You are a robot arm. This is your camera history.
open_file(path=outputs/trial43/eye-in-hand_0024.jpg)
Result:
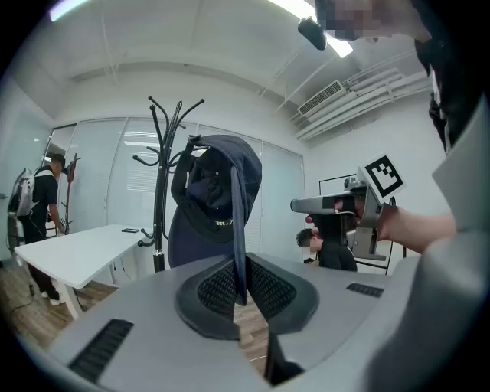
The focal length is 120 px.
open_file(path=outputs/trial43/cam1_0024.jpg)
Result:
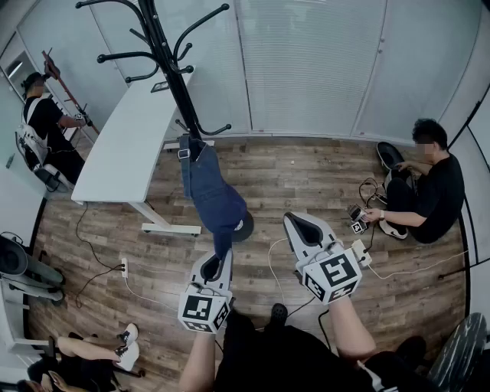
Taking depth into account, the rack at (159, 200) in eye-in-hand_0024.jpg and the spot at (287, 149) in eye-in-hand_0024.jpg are 2.28 metres apart.
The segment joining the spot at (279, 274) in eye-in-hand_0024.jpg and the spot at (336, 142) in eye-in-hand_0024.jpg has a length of 2.75 metres.
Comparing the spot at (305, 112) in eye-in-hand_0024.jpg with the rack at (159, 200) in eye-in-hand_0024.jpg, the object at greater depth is the spot at (305, 112) in eye-in-hand_0024.jpg.
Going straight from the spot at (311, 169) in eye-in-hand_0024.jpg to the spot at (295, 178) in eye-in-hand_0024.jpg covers 0.60 metres.
